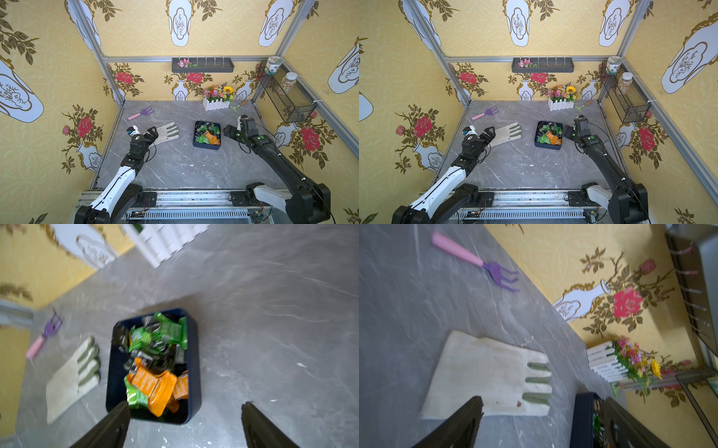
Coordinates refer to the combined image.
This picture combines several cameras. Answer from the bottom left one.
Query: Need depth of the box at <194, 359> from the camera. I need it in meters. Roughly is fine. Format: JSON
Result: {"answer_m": 0.24}
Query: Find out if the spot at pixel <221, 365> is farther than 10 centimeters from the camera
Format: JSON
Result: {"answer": true}
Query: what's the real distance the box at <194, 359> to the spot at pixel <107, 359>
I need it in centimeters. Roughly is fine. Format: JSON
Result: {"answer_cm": 27}
